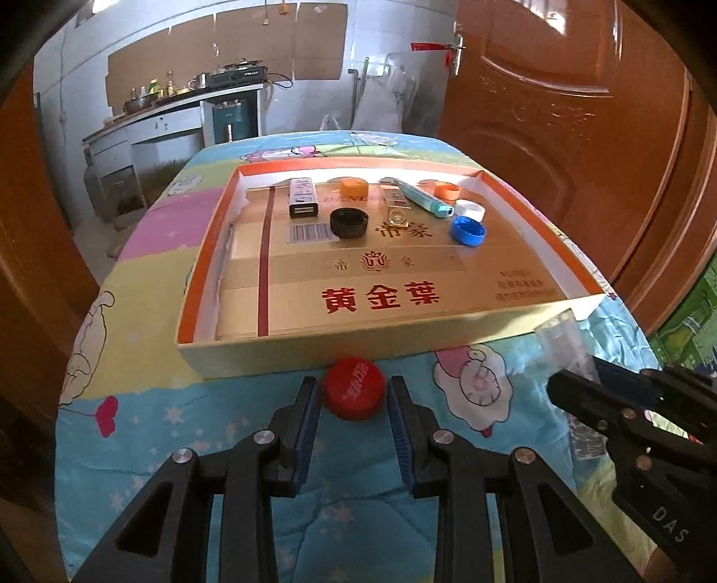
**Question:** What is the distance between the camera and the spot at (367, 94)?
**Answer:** Roughly 116 cm

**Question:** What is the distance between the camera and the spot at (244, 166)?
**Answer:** Roughly 24 cm

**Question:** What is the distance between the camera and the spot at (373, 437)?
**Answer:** Roughly 12 cm

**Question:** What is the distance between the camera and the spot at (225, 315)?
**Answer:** Roughly 15 cm

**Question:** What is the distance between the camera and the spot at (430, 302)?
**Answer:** Roughly 17 cm

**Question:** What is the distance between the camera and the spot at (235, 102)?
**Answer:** Roughly 111 cm

